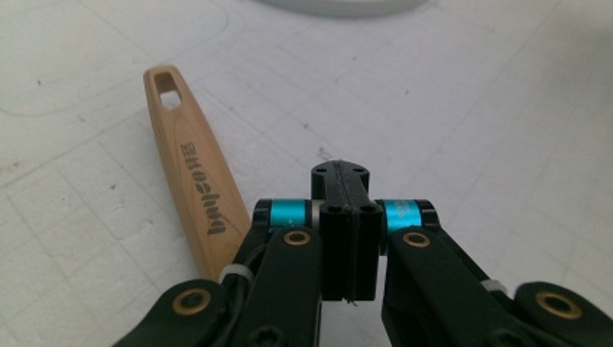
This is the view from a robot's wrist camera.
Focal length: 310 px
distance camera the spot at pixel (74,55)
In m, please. 0.183 m
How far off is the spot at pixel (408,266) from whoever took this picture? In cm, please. 6.1 cm
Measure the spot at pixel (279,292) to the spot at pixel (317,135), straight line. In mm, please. 117 mm
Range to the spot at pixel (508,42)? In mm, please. 231 mm
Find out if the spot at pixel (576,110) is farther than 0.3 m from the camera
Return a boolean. False
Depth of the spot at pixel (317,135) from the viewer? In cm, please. 16.3 cm
